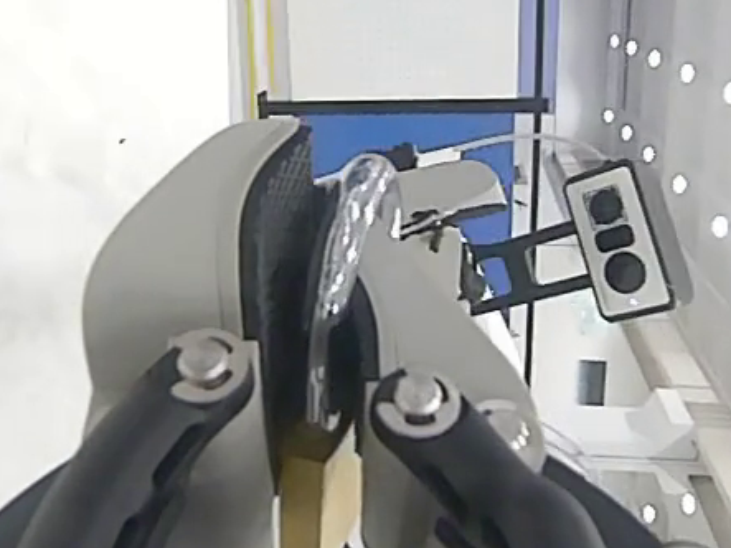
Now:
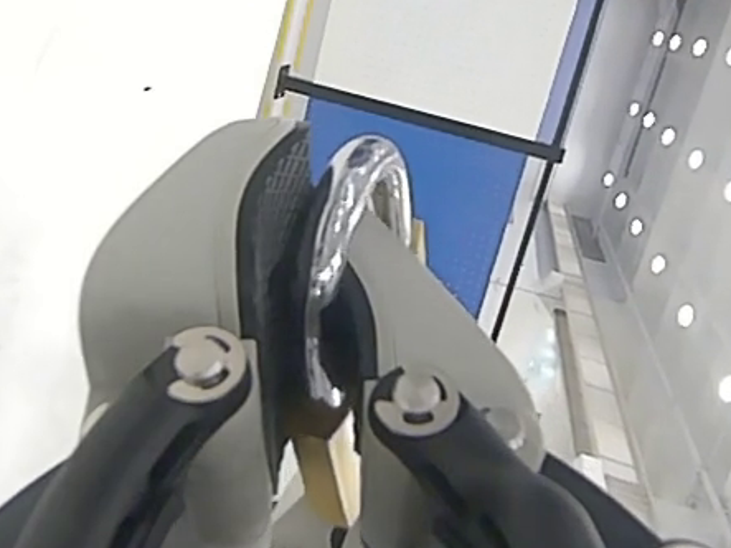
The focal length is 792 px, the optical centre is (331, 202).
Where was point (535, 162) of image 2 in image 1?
[524, 118]
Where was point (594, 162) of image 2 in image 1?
[590, 102]
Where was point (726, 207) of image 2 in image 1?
[730, 110]
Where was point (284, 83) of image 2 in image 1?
[265, 108]
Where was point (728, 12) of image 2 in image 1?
out of view
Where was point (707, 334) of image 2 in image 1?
out of view
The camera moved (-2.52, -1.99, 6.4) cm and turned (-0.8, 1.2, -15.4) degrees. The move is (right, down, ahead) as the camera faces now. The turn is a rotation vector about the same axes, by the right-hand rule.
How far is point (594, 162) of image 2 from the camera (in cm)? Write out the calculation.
Same point in image 1: (590, 102)
Lens distortion: small
Corrected for the turn = (590, 102) rotated by (0.8, -1.2, 15.4) degrees = (591, 161)
Disparity in x = 591 - 594 = -3 px, too small to triangulate
Estimated depth: about 972.6 cm
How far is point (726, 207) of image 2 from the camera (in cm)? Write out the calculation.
Same point in image 1: (730, 110)
Lens distortion: small
Corrected for the turn = (730, 110) rotated by (0.8, -1.2, 15.4) degrees = (721, 206)
Disparity in x = 721 - 726 = -5 px, too small to triangulate
Estimated depth: about 837.5 cm
